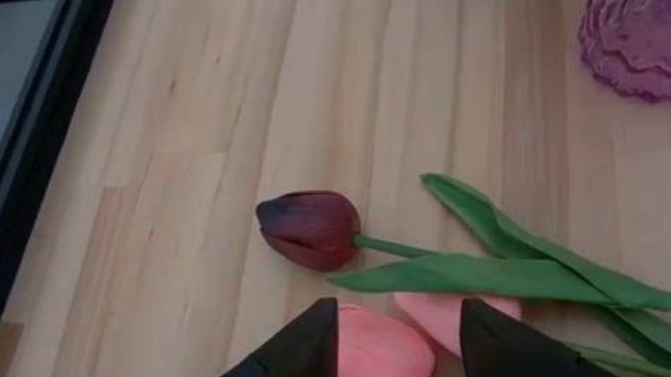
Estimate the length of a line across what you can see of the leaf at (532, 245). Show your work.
True size ≈ 9.9 cm
Endpoints: (428, 190), (652, 309)
Size in pixels = √((652 − 428)² + (309 − 190)²) = 254 px
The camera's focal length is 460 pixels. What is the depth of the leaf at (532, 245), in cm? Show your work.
Depth = focal length × true size ÷ size in pixels = 460 × 9.9 ÷ 254 = 17.9 cm
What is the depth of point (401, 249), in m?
0.196
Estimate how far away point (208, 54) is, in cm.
26.4
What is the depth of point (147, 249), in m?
0.230
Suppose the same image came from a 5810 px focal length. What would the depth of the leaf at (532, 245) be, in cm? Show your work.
Depth = focal length × true size ÷ size in pixels = 5810 × 9.9 ÷ 254 = 226.5 cm
